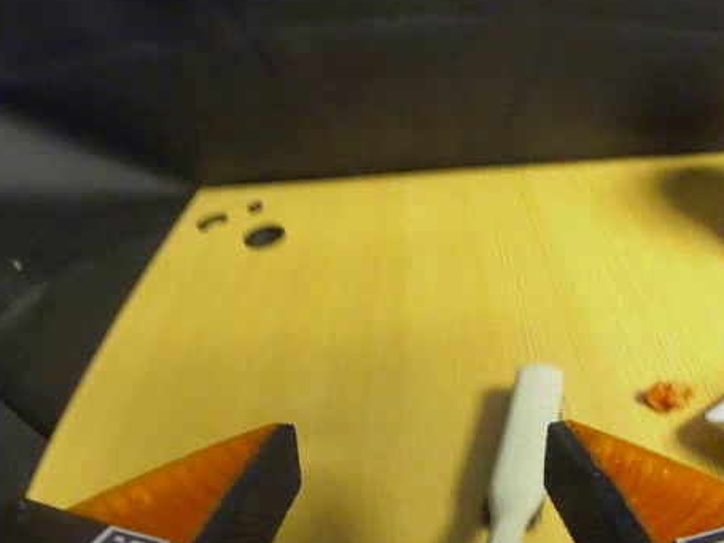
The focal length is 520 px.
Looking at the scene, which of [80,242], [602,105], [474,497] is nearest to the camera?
[474,497]

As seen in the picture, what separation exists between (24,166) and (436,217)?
57.8cm

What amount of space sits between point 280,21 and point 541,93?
28.8 cm

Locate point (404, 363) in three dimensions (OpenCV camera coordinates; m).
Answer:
(0.036, 0.093, 0.441)

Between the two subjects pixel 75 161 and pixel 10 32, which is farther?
pixel 75 161

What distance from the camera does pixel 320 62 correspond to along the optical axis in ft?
1.554

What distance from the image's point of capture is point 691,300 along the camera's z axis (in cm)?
44.3

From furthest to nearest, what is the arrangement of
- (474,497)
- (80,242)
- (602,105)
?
1. (80,242)
2. (602,105)
3. (474,497)

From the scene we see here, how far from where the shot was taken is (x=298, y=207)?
0.673 metres

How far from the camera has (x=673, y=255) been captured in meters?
0.498

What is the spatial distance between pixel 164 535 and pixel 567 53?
0.533 meters

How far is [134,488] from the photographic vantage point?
10.5 centimetres

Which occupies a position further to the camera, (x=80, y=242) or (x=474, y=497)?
(x=80, y=242)

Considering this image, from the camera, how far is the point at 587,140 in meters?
0.542

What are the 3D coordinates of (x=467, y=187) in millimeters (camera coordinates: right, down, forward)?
(139, -126, 654)

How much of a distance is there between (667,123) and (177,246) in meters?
0.649

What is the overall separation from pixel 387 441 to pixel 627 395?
200 millimetres

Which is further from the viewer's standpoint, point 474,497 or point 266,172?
point 266,172

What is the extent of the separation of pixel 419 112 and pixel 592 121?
20.4cm

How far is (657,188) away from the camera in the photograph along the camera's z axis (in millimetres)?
587

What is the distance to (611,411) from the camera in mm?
363

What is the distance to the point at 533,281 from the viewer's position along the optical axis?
0.508m

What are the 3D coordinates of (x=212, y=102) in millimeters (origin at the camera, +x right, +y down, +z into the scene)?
(-172, -208, 525)
